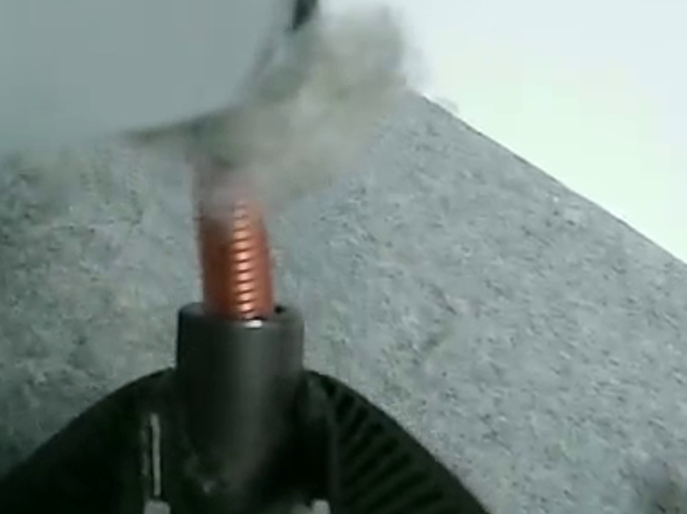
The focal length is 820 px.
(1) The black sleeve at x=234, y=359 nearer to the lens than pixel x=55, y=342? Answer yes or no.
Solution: Yes.
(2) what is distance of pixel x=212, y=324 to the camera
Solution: The camera is 104 mm from pixel x=212, y=324.
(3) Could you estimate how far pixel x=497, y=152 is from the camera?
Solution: 471 mm.
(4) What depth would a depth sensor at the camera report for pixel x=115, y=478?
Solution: Close to 96 mm.
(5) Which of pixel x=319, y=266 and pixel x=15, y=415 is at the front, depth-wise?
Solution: Pixel x=15, y=415, I think.
